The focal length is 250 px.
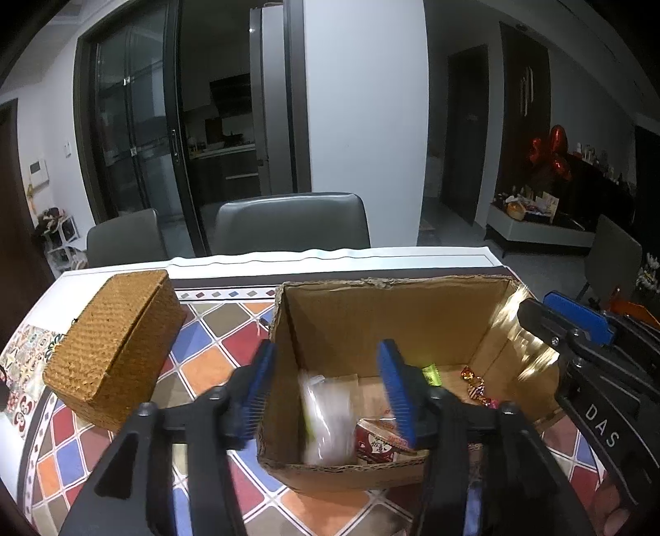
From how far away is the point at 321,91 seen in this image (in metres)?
0.93

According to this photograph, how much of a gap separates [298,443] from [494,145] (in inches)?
104.85

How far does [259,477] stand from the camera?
0.643 ft

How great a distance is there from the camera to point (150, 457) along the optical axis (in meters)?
0.04

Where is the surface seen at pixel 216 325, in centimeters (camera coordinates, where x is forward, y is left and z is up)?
(38.4, 18.1, -7.3)

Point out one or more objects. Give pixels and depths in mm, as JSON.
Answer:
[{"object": "cardboard box", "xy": [371, 330], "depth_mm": 239}, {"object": "woven basket", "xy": [117, 350], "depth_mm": 216}, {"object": "tablecloth", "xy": [214, 358], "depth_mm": 326}]

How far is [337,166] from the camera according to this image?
1.15m

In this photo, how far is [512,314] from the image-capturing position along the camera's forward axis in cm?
20.6

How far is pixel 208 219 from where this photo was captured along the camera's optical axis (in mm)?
2640

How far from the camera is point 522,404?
173 mm

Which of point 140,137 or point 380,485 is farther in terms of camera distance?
point 140,137

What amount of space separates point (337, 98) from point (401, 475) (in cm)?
126.8

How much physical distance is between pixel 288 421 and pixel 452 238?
94.76 inches

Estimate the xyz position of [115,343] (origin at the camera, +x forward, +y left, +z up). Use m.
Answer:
(0.223, 0.259, -0.077)

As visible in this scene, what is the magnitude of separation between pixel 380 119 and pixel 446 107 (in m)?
2.48

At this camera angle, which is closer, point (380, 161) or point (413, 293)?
point (413, 293)

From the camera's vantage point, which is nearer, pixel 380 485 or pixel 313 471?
pixel 313 471

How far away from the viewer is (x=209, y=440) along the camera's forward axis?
0.176 ft
